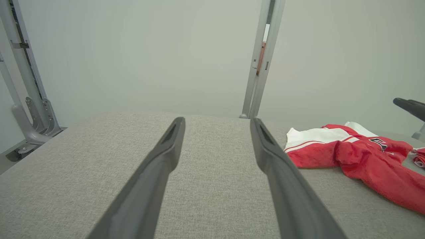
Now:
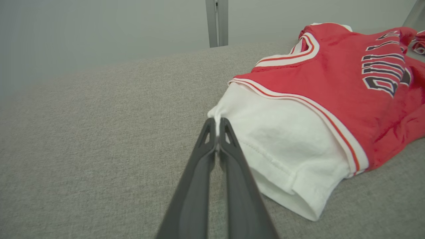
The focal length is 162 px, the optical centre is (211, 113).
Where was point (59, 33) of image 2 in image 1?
[134, 76]
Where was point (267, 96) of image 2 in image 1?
hidden
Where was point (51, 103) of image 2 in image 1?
[134, 134]
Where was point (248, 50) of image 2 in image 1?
[277, 131]
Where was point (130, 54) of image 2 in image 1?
[178, 102]
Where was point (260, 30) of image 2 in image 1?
[287, 109]
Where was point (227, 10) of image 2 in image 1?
[262, 90]
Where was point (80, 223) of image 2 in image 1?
[160, 228]
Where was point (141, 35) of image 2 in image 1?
[192, 92]
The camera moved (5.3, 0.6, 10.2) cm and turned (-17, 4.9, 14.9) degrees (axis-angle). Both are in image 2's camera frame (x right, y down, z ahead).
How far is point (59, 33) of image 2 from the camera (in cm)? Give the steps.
Match in image 1: (134, 76)
Lens distortion: too large to triangulate
Depth by eye ≈ 52.6 cm
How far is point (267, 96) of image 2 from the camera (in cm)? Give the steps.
Match in image 1: hidden, so can't triangulate
Depth by eye ≈ 17.8 cm
